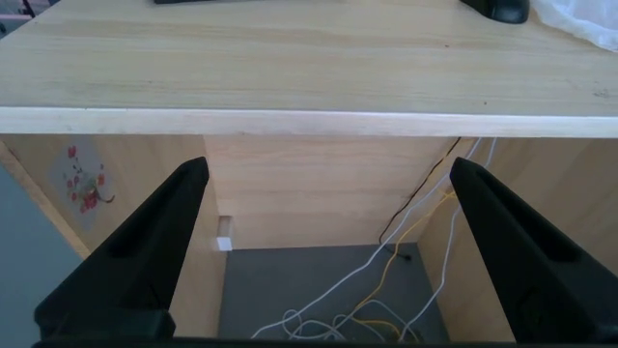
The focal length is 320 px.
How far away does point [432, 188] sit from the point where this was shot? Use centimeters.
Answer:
Depth: 100.6 cm.
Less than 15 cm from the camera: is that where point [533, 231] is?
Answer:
Yes.
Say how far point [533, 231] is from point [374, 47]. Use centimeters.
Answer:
22.3 cm or so.
